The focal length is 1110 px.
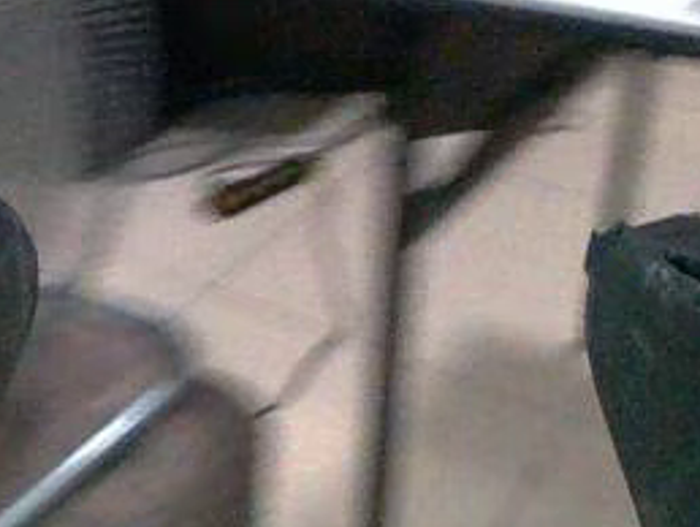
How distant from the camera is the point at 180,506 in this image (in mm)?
725

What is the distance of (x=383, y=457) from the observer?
3.033 feet

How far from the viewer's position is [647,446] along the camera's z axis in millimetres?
90

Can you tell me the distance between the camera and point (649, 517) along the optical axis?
0.090 m

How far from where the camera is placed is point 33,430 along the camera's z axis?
0.729m

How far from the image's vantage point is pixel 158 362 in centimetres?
77.6
